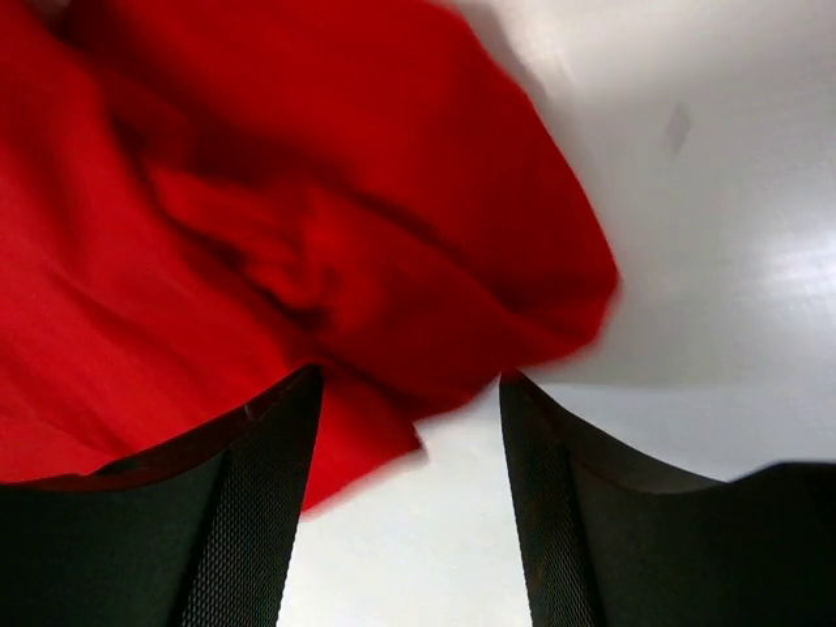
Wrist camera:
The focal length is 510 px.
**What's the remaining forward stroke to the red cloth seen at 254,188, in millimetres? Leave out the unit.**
26

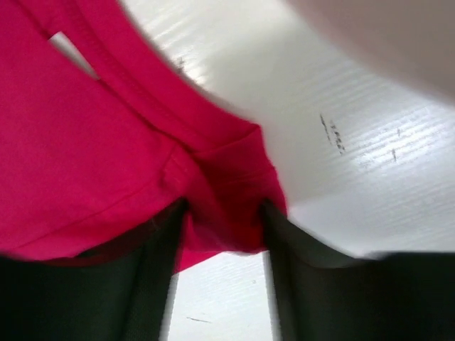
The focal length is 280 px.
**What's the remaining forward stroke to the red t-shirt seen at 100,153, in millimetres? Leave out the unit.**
17

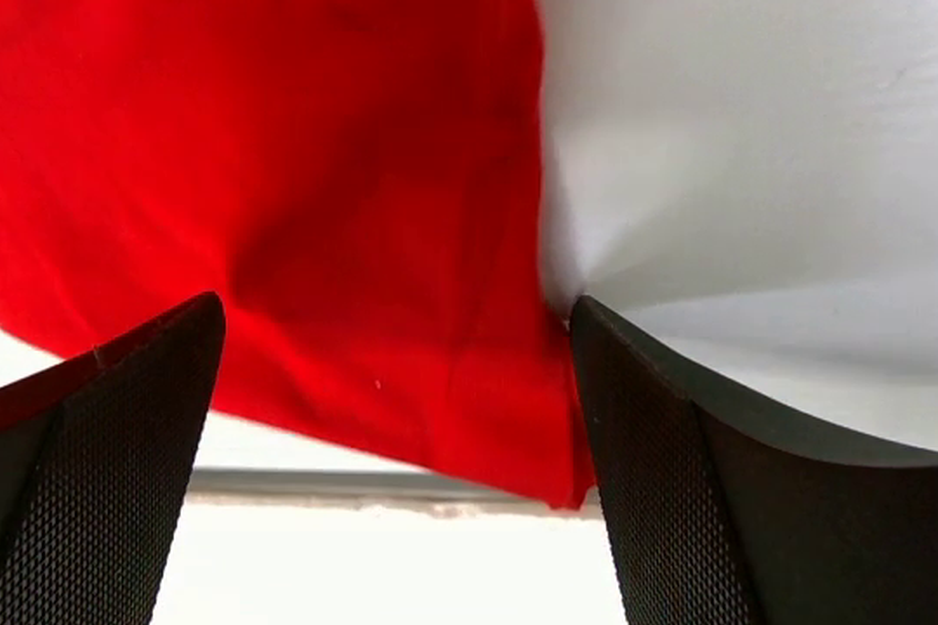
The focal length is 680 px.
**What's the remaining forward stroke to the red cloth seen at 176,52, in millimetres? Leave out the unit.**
16

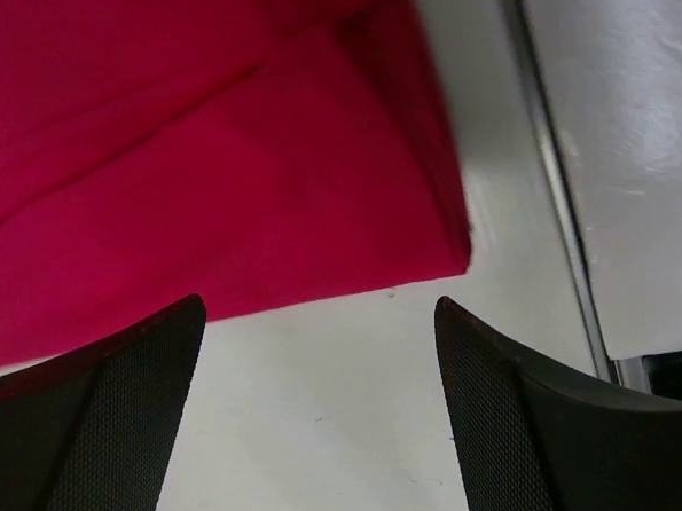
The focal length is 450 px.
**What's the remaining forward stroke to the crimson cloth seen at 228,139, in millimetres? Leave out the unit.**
94

